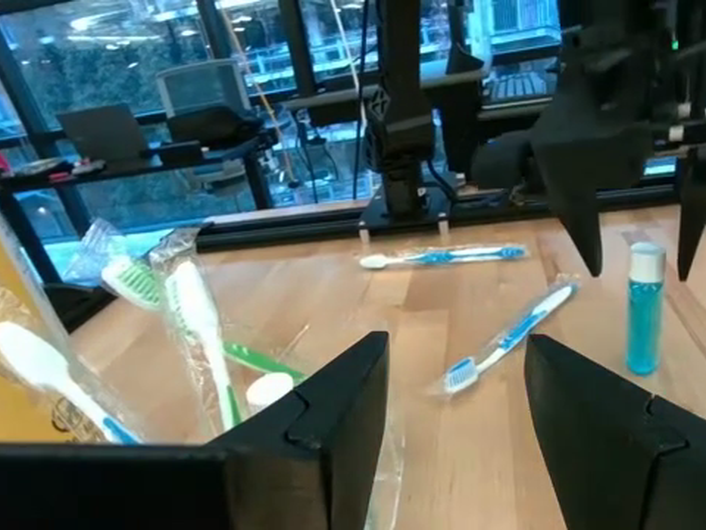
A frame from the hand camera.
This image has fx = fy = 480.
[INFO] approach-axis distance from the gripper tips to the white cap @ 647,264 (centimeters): 18.9
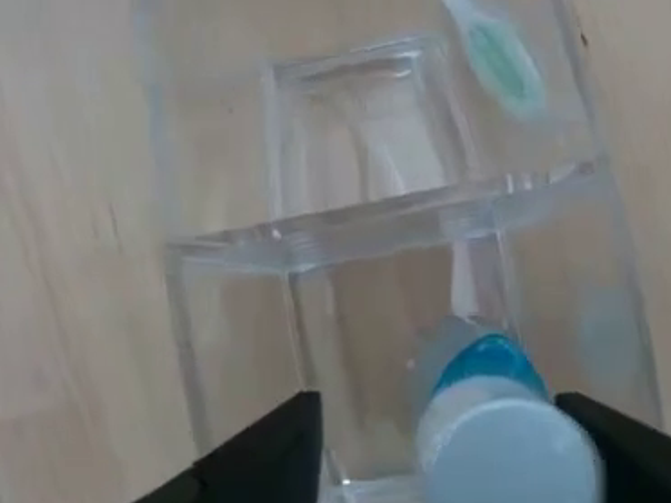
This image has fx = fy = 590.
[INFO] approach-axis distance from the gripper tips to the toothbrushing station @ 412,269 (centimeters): 6.6
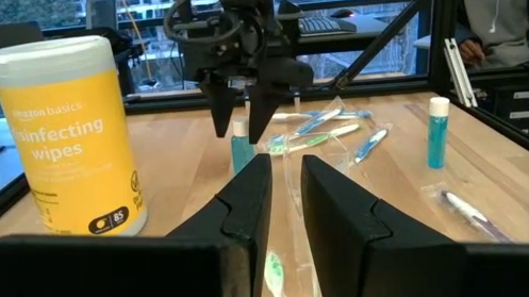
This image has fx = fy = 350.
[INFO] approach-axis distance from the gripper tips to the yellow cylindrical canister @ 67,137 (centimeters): 18.6
